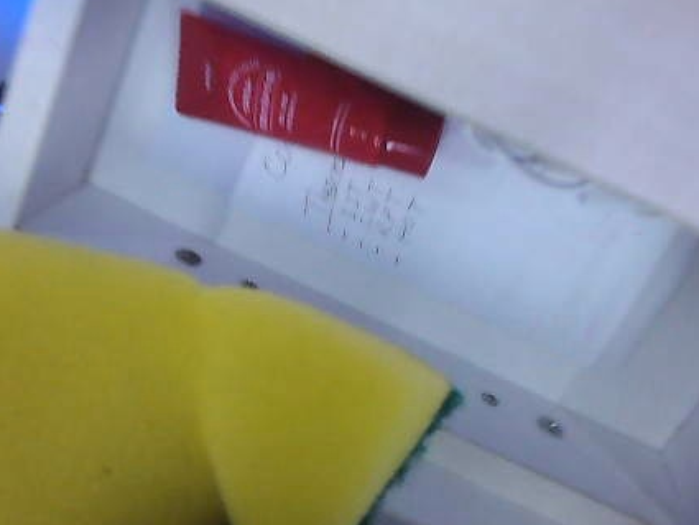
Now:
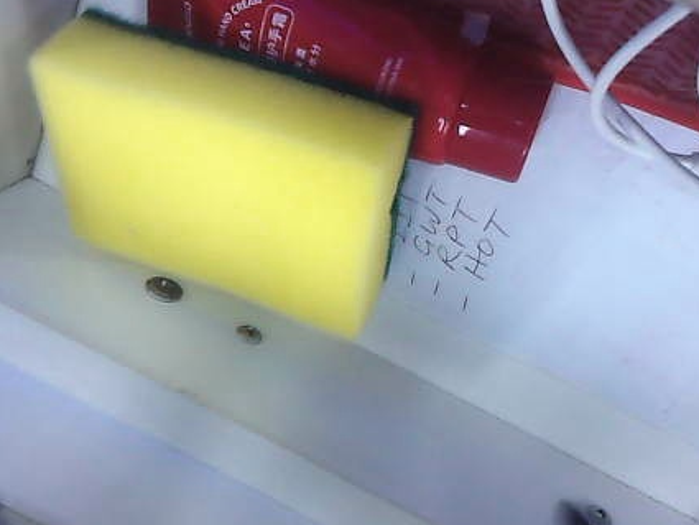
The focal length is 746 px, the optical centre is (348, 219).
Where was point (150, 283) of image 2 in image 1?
[178, 254]
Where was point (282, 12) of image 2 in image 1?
[271, 71]
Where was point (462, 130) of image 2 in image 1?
[389, 146]
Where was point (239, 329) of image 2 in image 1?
[242, 282]
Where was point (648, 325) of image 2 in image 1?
[518, 270]
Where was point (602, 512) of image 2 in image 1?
[492, 398]
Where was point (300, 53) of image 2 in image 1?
[284, 99]
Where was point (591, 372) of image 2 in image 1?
[482, 305]
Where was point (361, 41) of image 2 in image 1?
[322, 90]
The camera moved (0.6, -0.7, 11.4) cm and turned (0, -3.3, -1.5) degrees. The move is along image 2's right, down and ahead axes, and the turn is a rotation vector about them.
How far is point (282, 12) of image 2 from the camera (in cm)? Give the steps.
Match in image 1: (271, 71)
Lens distortion: small
With the camera's turn undone = (271, 71) rotated by (0, 3.3, 1.5) degrees = (318, 70)
Shift in y = 70 - 12 = 58 px
Pixels from centre = 70 - 219 = -149 px
Depth = (focal length * move down - pixels from centre * move ahead) / shift = (746 * (-0.7) - (-149) * 11.4) / 58 = (-522.2 - (-1698.6)) / 58 = 1176.4 / 58 = 20.3 cm
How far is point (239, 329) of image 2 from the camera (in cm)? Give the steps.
Match in image 1: (242, 282)
Lens distortion: small
With the camera's turn undone = (242, 282) rotated by (0, 3.3, 1.5) degrees = (284, 279)
Shift in y = 279 - 329 = -50 px
Pixels from centre = 279 - 219 = 60 px
Depth = (focal length * move down - pixels from centre * move ahead) / shift = (746 * (-0.7) - 60 * 11.4) / (-50) = (-522.2 - 684) / (-50) = -1206.2 / (-50) = 24.1 cm
